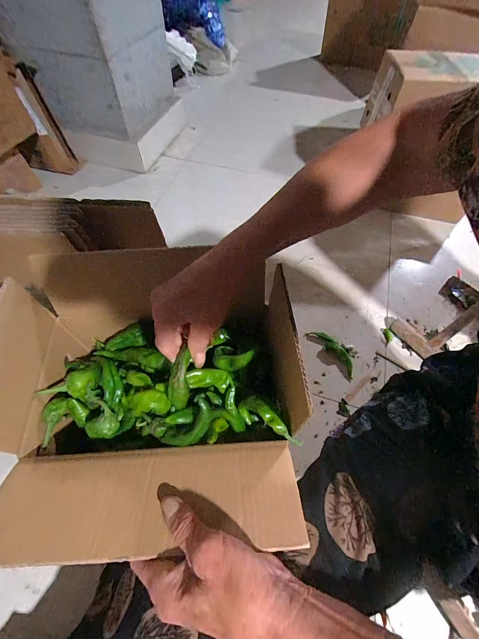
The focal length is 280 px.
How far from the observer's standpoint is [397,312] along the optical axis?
78.4 cm

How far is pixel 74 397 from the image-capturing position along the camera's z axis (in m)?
0.35

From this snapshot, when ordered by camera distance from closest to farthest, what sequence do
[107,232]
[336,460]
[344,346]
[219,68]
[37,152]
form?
1. [336,460]
2. [107,232]
3. [344,346]
4. [37,152]
5. [219,68]

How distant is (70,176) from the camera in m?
1.15

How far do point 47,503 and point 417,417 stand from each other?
1.312 ft

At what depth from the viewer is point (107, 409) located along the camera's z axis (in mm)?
340

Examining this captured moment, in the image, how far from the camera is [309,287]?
0.80 meters

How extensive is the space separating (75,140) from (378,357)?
1.34m

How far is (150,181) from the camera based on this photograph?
123.6 cm

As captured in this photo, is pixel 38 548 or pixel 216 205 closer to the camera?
pixel 38 548

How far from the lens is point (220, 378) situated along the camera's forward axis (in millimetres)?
351

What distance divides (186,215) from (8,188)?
2.212ft

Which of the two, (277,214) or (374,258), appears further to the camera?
(374,258)

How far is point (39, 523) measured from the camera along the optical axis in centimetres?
24.6

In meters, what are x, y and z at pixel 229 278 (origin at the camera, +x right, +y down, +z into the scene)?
(-0.013, -0.054, 0.368)

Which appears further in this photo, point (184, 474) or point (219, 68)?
point (219, 68)

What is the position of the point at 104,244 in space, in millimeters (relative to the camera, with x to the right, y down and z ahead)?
(-190, -106, 398)

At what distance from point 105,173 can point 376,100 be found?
106.4cm

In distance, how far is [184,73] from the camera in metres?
1.55

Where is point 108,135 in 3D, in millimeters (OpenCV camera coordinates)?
(-510, -714, 1096)

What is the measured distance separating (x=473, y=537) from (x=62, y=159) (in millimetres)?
1497

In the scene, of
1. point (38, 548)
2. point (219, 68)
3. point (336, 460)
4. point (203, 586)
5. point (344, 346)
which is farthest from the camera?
point (219, 68)

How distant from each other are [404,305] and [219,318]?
646mm
